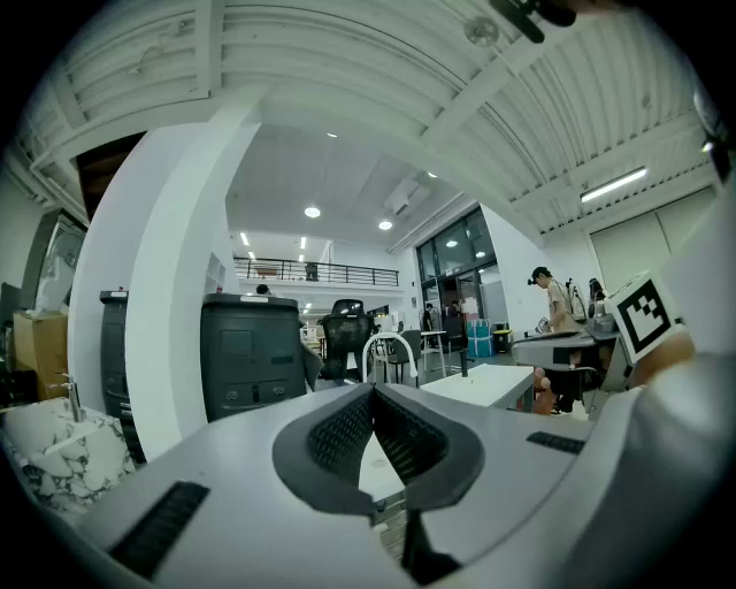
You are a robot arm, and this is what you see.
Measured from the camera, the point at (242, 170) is 386 centimeters away.
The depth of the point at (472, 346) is 386 centimeters.
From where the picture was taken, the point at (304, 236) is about 636 centimeters away.
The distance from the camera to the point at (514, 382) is 75 centimeters.
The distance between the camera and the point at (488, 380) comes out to 88 centimeters.
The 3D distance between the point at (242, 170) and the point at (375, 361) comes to 638 centimeters.
